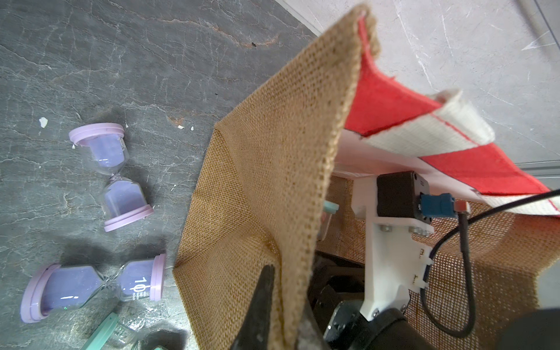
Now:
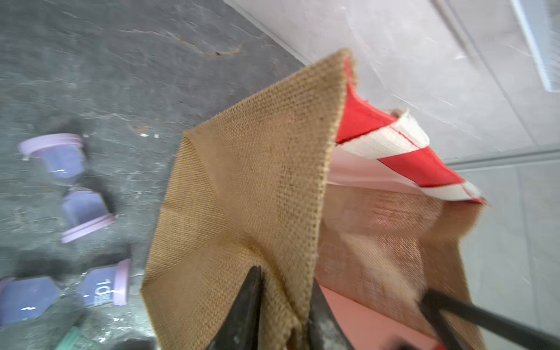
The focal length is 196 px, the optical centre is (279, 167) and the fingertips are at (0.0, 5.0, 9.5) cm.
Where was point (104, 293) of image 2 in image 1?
[141, 291]
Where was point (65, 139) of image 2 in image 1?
[109, 128]
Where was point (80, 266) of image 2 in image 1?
[119, 255]
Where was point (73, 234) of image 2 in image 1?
[114, 223]
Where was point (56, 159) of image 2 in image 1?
[101, 148]
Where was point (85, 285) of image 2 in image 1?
[124, 278]
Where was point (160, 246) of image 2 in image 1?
[191, 232]
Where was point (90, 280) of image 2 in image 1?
[128, 272]
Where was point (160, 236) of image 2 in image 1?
[191, 223]
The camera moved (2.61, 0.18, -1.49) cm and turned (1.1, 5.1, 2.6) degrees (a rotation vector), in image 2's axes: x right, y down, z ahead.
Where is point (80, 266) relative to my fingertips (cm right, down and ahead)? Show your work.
Match in image 1: (119, 255)
Lens distortion: small
With the camera's turn undone = (119, 255) rotated by (-1.1, -5.1, -2.6) degrees = (91, 275)
Shift in x = 91 - 80 = 11 px
Pixels from centre = 91 - 279 = -188 px
Depth = (focal length × move right - pixels from centre × move ahead) / shift = (196 × 2.61 - (-188) × (-1.49)) / 11 = (511.56 - 280.12) / 11 = 231.44 / 11 = 21.0 cm
Right of the camera ≈ -21.4 cm
Down from the camera ≈ 10.0 cm
From the fingertips = (right, down, depth) - fingertips = (-21.4, 10.0, 21.0) - (0.0, 5.0, 9.5) = (-21.4, 5.0, 11.5) cm
Between the fingers? no
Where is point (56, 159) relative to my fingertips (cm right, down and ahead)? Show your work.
Match in image 1: (101, 148)
Lens distortion: small
With the camera's turn undone = (101, 148) rotated by (-1.1, -5.1, -2.6) degrees = (66, 159)
Shift in x = 66 - 56 = 10 px
Pixels from centre = 66 - 279 = -213 px
Depth = (focal length × move right - pixels from centre × move ahead) / shift = (196 × 2.61 - (-213) × (-1.49)) / 10 = (511.56 - 317.37) / 10 = 194.19 / 10 = 19.4 cm
Right of the camera = (x - centre x) × depth / focal length = (56 - 279) × 19.4 / 196 = -22.1 cm
Down from the camera = (y - centre y) × depth / focal length = (159 - 167) × 19.4 / 196 = -0.8 cm
From the fingertips = (right, down, depth) - fingertips = (-22.1, -0.8, 19.4) - (0.0, 5.0, 9.5) = (-22.1, -5.8, 9.9) cm
Between the fingers? no
